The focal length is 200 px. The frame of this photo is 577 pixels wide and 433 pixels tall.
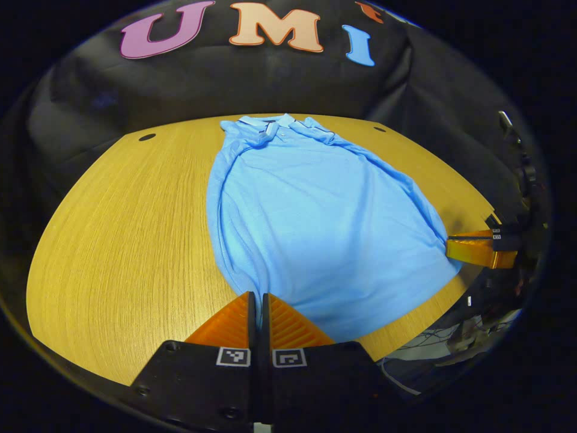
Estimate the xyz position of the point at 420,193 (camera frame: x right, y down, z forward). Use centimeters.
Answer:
(22.6, -4.3, 26.8)

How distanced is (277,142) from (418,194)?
0.955 ft

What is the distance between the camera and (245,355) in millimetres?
60

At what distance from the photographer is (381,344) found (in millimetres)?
118

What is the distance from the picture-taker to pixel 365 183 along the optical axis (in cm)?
28.8

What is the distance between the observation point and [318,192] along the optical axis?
0.256 meters

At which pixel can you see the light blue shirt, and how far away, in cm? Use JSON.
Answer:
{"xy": [311, 222], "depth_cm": 21.1}

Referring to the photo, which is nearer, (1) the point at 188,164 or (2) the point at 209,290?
(2) the point at 209,290

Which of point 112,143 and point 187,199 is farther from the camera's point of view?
point 112,143

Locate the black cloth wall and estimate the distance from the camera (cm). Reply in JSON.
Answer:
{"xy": [250, 84], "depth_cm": 48.1}

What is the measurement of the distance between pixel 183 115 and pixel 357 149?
55.5 cm

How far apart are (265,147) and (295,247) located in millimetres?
250

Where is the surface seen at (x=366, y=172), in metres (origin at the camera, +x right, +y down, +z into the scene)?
(0.143, -0.089, 0.317)

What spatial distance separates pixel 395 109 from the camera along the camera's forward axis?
2.172 ft

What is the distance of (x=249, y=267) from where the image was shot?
0.160 meters

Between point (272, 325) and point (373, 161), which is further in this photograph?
point (373, 161)

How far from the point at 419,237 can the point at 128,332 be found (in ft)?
1.116

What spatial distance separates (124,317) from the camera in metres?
0.097

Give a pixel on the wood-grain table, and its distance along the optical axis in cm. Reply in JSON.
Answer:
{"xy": [130, 240], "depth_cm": 15.8}

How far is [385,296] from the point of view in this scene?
0.505ft
